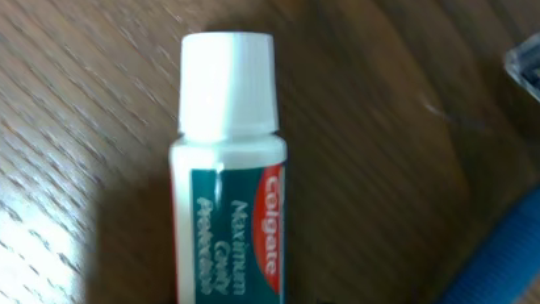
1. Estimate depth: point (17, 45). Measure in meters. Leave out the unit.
0.082
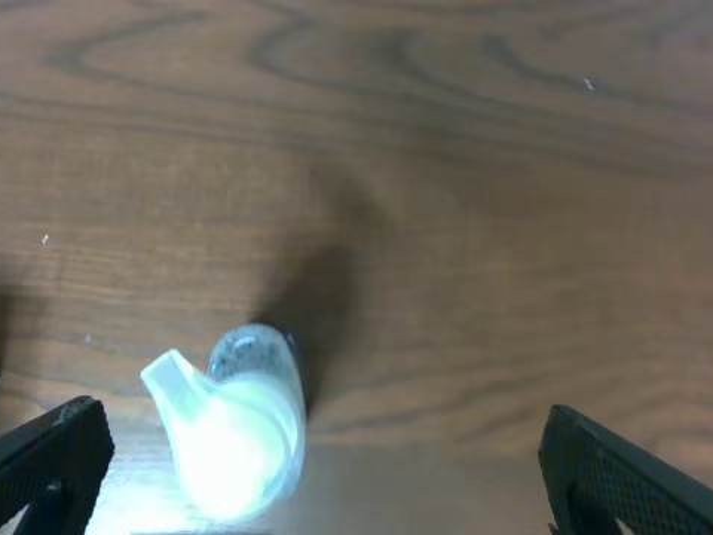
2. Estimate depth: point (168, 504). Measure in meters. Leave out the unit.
0.293
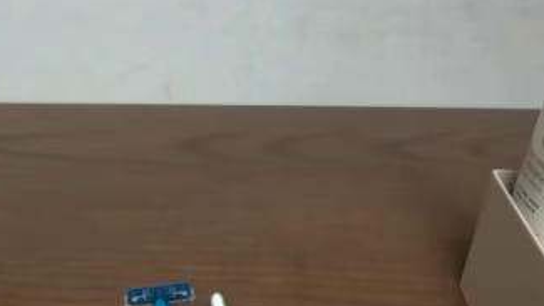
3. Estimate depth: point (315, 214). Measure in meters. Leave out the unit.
0.436
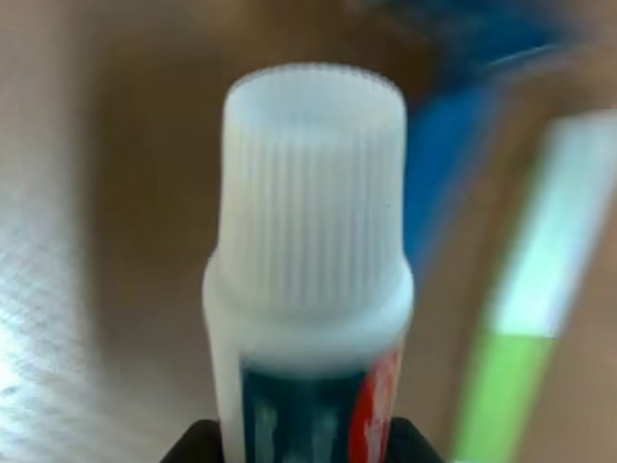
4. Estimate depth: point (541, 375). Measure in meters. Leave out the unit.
0.161
